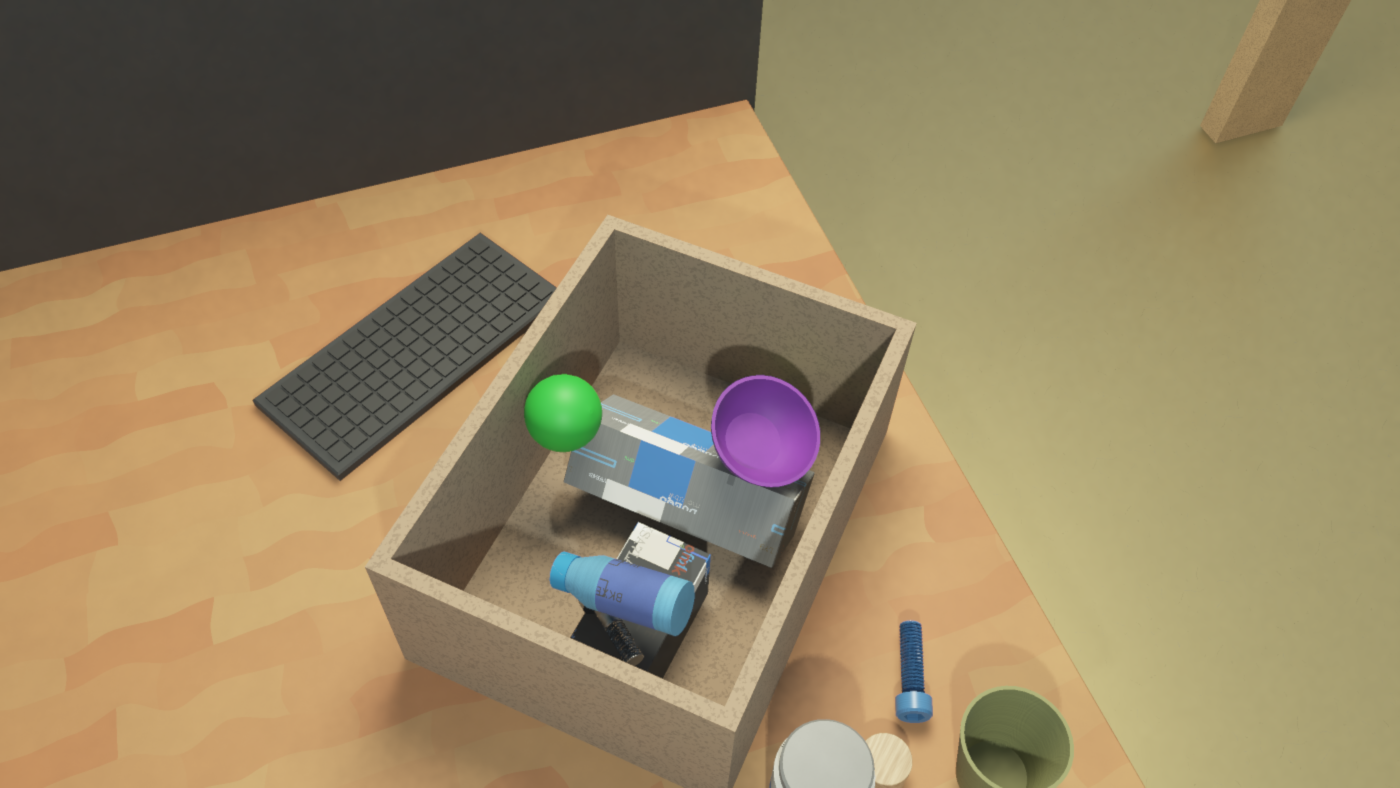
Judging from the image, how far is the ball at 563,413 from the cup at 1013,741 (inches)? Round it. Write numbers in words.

Eighteen inches

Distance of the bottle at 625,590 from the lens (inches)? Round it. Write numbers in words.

Thirty-five inches

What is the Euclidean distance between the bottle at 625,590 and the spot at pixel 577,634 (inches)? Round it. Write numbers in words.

Three inches

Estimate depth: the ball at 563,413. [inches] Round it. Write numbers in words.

Thirty-nine inches

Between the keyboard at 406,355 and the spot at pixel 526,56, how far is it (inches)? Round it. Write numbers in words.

Fourteen inches

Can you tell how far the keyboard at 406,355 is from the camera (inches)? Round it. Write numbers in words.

Forty-seven inches

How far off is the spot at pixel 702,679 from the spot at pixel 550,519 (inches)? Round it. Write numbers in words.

Eight inches

